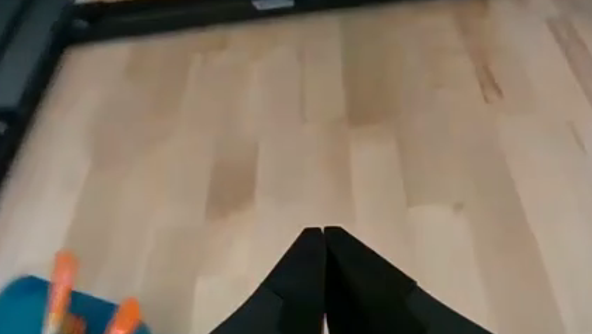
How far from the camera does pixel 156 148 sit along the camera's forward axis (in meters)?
0.49

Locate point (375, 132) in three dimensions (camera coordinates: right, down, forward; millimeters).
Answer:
(79, -35, 461)

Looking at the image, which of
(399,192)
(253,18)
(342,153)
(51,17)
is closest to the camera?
(399,192)

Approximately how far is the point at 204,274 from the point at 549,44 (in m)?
0.44

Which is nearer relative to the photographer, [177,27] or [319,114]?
[319,114]

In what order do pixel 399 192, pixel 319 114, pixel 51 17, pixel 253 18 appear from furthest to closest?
1. pixel 51 17
2. pixel 253 18
3. pixel 319 114
4. pixel 399 192

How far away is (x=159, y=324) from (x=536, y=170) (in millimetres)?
353

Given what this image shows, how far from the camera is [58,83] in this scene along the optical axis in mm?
583

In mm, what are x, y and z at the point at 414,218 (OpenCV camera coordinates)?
(102, 44, 398)

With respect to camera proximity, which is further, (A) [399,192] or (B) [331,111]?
(B) [331,111]

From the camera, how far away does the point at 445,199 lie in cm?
40.5

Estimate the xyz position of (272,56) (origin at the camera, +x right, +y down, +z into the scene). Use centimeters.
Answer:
(-2.9, -13.4, 55.3)

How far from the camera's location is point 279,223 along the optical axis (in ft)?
1.35

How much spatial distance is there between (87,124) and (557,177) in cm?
49.5

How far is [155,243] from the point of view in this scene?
0.42 m

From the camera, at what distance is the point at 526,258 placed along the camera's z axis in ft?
1.19

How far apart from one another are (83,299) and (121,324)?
4.4cm

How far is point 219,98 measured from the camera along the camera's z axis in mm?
523

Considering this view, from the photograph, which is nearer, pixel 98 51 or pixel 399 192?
pixel 399 192

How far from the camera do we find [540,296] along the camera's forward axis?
0.34m

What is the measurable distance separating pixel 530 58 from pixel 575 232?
0.691ft

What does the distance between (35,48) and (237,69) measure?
2.07 meters

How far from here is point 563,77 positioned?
47.1 cm
